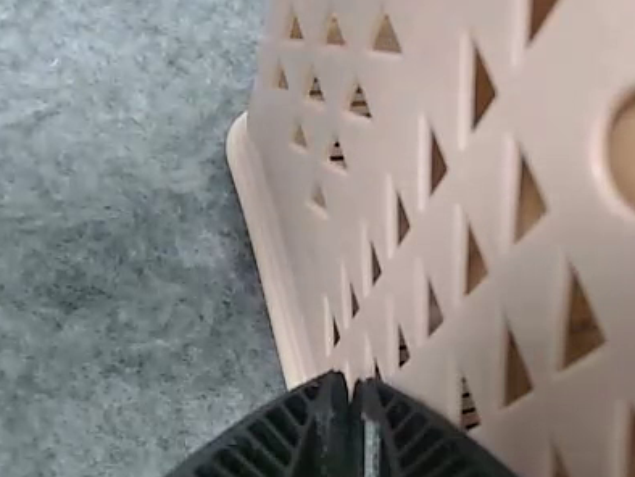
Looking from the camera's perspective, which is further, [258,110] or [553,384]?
[258,110]

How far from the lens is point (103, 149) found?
21.0 centimetres

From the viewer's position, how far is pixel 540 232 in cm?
8.8

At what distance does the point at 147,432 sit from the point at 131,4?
0.13 meters

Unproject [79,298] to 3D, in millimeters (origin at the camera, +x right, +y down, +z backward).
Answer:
(-58, 15, -188)

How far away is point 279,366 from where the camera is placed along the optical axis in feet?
0.61

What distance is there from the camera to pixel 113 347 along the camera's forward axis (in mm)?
183

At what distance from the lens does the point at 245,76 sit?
9.08 inches

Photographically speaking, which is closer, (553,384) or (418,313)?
(553,384)

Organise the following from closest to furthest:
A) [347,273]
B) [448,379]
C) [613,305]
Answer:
[613,305] → [448,379] → [347,273]

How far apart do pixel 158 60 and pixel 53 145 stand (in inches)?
1.65

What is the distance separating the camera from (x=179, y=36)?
0.23 meters

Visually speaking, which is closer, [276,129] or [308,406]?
[308,406]

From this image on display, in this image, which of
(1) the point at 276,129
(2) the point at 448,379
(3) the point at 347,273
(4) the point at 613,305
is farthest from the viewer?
(1) the point at 276,129

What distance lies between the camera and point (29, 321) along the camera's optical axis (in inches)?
7.21

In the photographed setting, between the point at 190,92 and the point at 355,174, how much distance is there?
100 millimetres

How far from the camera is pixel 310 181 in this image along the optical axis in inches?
6.61

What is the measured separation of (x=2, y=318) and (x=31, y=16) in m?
0.10

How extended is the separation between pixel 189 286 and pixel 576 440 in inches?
4.93

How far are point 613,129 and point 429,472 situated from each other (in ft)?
0.18

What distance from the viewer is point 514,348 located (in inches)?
3.86

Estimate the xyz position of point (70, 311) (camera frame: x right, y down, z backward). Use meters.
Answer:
(-0.060, 0.018, -0.186)

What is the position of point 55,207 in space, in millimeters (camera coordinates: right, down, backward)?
(-67, -8, -199)
